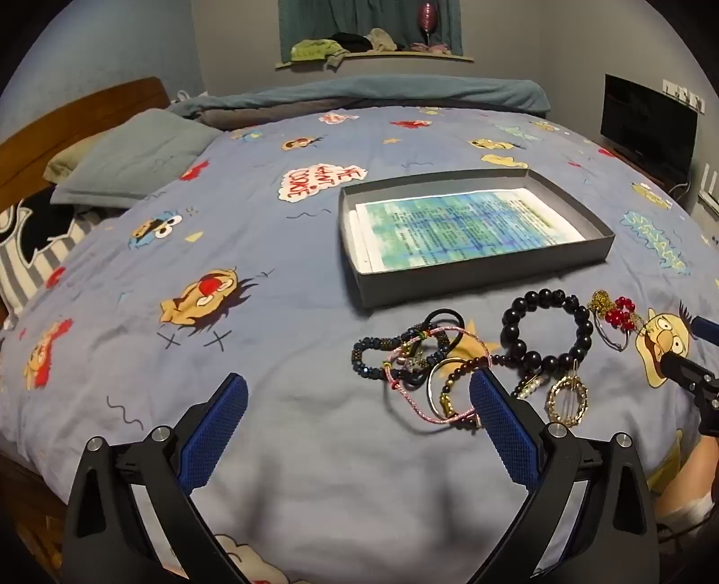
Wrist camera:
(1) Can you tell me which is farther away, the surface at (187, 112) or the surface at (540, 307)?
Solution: the surface at (187, 112)
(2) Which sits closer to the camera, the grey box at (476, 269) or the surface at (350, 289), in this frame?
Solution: the grey box at (476, 269)
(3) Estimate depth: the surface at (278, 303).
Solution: about 0.237 metres
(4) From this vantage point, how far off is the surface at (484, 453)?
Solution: about 0.146 metres
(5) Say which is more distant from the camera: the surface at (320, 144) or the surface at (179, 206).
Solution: the surface at (320, 144)
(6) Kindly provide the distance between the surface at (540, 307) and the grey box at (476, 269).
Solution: about 0.071 metres
